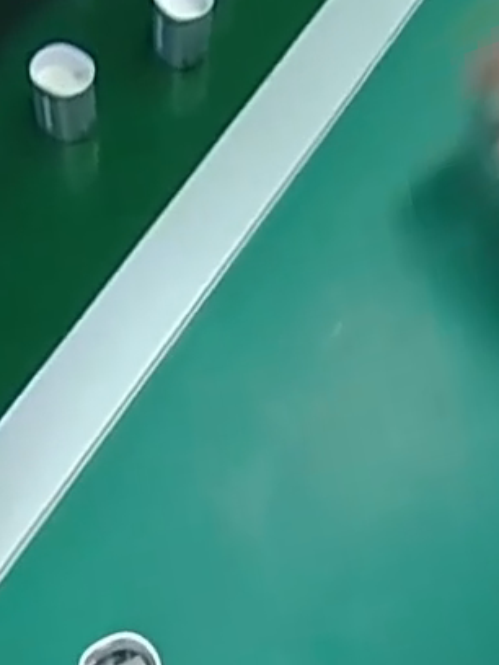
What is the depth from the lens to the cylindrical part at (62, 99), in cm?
49.1
